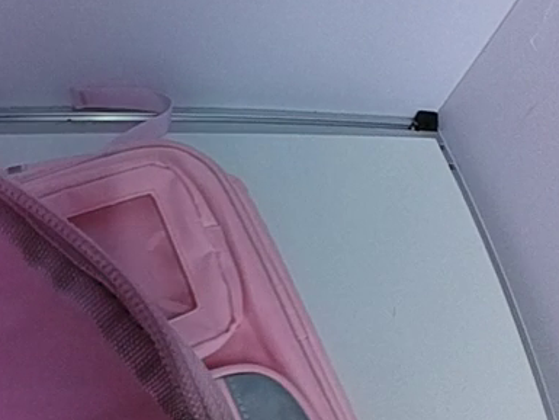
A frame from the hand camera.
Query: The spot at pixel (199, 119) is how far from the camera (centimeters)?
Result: 49.0
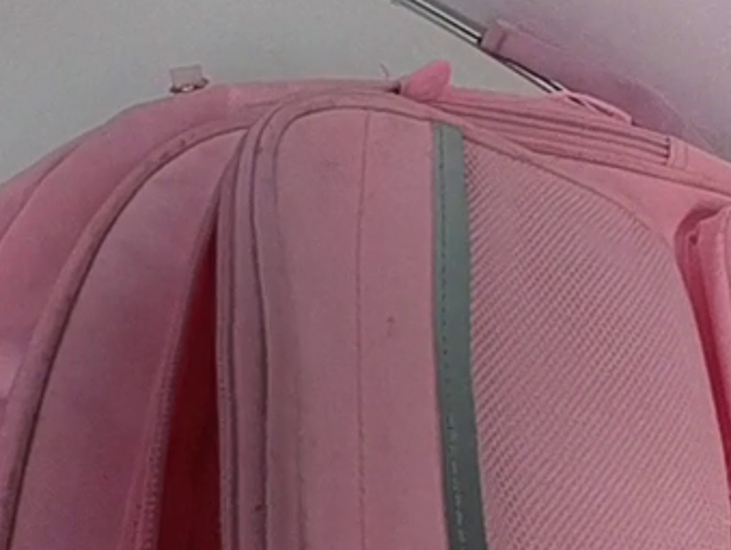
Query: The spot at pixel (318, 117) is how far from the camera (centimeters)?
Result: 18.9
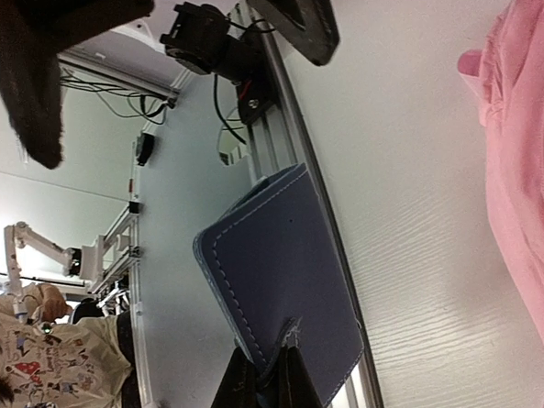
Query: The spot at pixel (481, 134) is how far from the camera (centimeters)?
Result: 22.1
